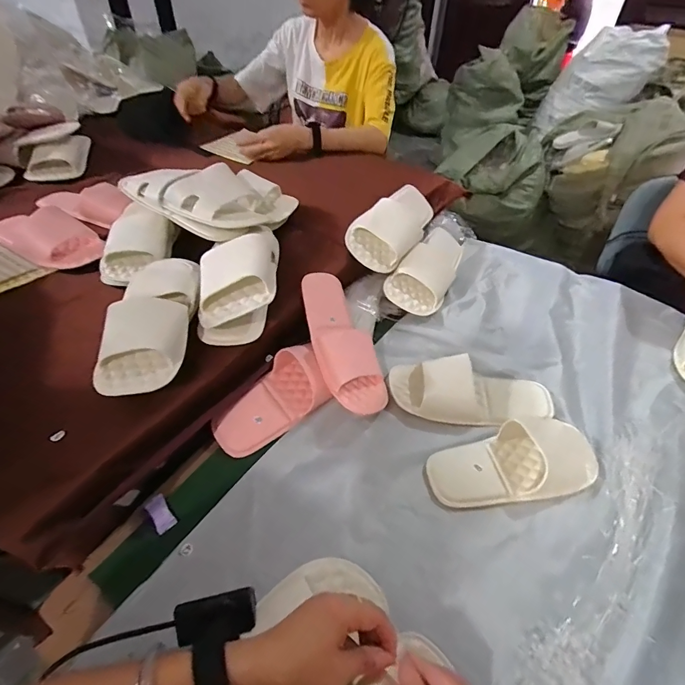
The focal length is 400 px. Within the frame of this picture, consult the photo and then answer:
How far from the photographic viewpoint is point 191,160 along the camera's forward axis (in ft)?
3.37

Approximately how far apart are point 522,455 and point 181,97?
0.97m

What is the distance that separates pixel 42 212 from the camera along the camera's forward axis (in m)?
0.62

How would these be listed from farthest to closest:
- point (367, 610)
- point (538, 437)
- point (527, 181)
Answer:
point (527, 181) > point (538, 437) > point (367, 610)

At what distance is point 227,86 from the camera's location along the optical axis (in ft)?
3.41

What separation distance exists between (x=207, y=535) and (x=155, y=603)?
0.259 feet

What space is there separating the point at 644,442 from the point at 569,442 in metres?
0.11

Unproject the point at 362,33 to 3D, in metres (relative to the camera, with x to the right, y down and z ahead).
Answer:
(0.050, -0.788, 1.024)

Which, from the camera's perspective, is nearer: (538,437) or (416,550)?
(416,550)

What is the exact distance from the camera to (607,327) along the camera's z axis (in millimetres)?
718

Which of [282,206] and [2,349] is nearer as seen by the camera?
[2,349]

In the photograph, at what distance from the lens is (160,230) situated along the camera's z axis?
63.4 cm

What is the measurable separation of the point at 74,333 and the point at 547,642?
2.344 ft

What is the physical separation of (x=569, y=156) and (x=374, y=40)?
1.16 meters

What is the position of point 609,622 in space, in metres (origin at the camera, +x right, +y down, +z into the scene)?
(0.269, 0.283, 0.405)

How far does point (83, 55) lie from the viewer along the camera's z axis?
1.08 m

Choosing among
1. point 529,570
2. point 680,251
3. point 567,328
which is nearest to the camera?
point 529,570

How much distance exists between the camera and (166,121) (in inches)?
39.02

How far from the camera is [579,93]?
2.10m

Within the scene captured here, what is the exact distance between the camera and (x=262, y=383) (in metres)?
0.58

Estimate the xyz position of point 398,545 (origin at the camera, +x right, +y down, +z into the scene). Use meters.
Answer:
(0.067, 0.240, 0.475)

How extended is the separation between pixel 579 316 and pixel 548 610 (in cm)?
50.9

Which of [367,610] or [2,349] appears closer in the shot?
[367,610]
